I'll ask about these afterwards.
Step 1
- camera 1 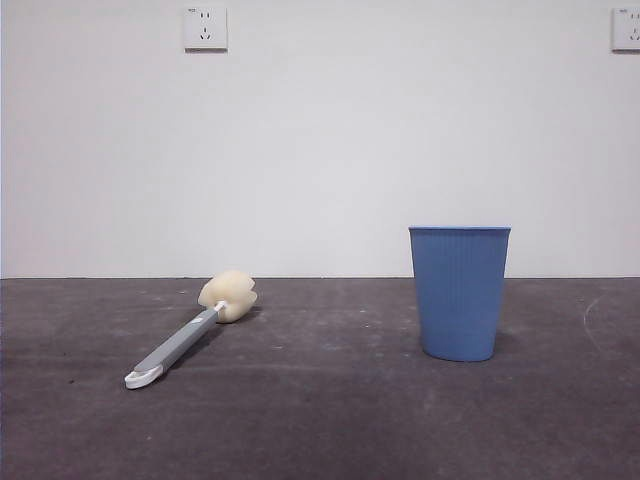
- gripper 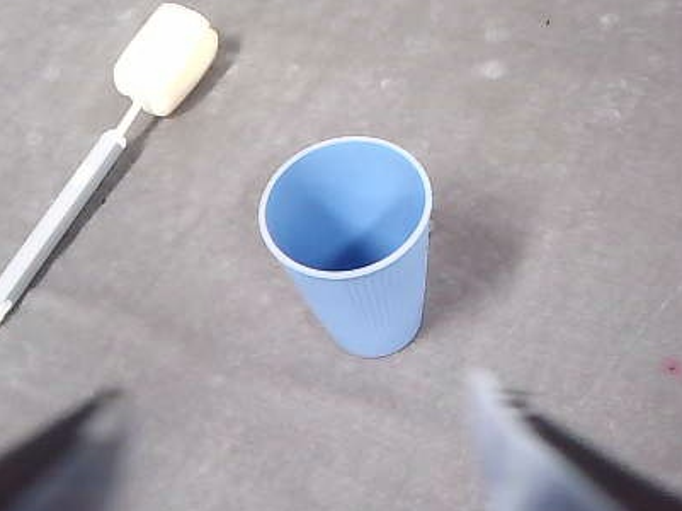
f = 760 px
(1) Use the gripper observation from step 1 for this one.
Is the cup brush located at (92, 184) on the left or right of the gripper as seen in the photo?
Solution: left
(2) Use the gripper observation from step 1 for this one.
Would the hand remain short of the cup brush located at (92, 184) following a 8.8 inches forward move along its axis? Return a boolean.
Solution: true
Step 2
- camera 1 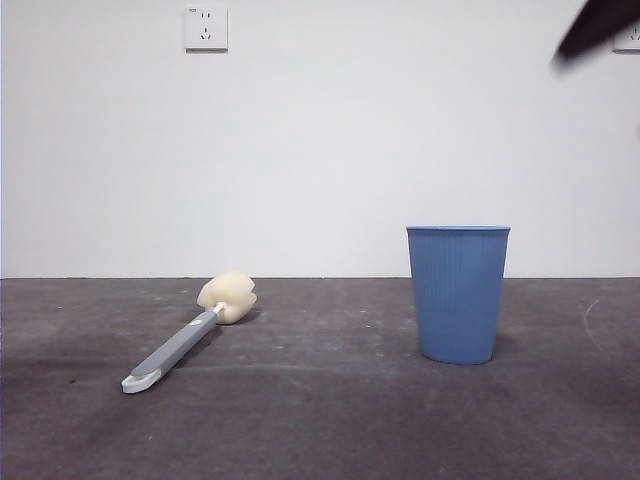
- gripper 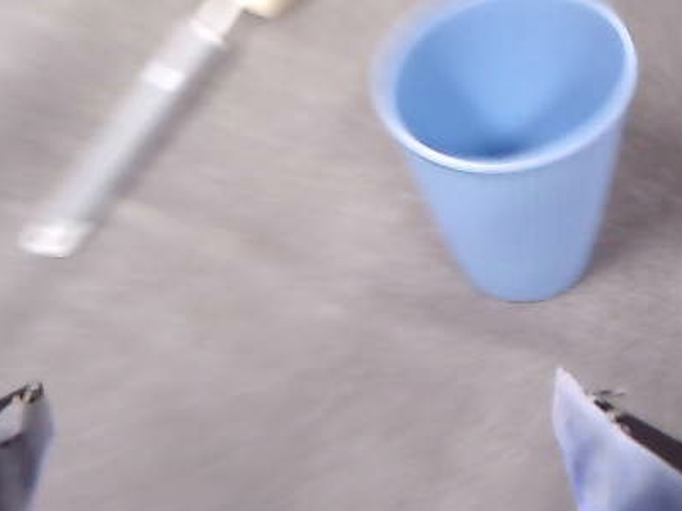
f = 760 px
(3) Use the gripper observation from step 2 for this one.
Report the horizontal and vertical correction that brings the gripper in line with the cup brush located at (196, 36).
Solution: 2.7 inches left / 1.1 inches up
